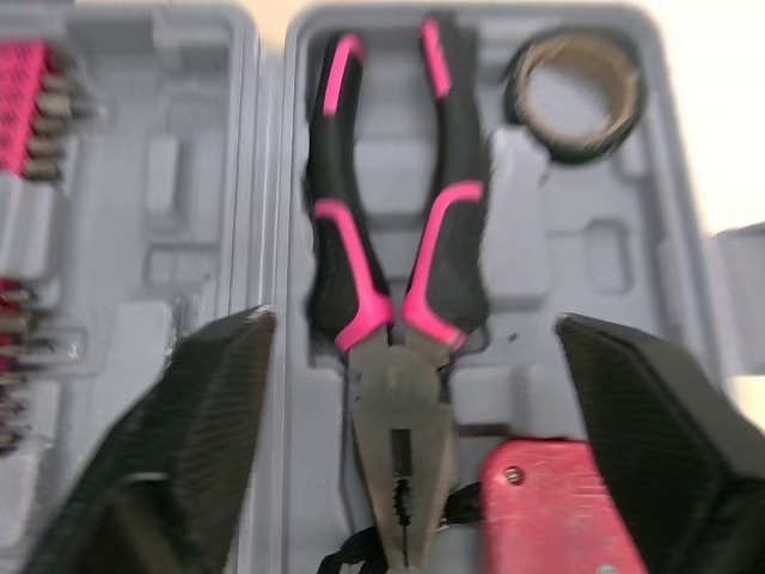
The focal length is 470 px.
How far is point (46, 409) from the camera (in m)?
0.126
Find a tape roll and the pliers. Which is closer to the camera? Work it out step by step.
Tape roll: at (591, 54), depth ≈ 14.9 cm
Pliers: at (402, 417), depth ≈ 11.9 cm
Depths: 11.9 < 14.9
Answer: pliers
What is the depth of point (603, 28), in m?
0.146
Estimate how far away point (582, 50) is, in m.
0.148
